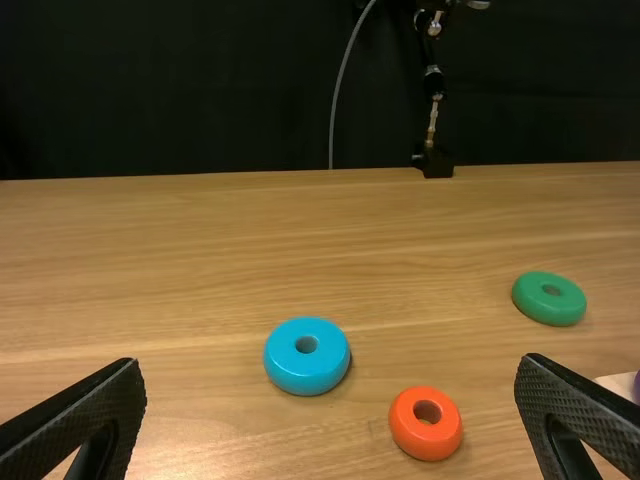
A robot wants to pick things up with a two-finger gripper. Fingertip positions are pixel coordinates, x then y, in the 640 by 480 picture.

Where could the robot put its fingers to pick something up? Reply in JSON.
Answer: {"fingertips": [[250, 361], [363, 361]]}

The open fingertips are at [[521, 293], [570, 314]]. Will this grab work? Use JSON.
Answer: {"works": false, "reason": "too_narrow"}

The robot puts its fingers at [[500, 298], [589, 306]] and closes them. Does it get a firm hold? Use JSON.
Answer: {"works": true}

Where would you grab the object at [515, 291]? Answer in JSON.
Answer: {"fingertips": [[500, 286], [596, 323]]}

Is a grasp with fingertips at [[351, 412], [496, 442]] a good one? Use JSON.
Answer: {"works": true}

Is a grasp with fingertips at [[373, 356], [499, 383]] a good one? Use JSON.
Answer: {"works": false, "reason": "misses"}

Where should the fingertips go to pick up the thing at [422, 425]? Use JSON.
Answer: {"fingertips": [[371, 410], [478, 454]]}

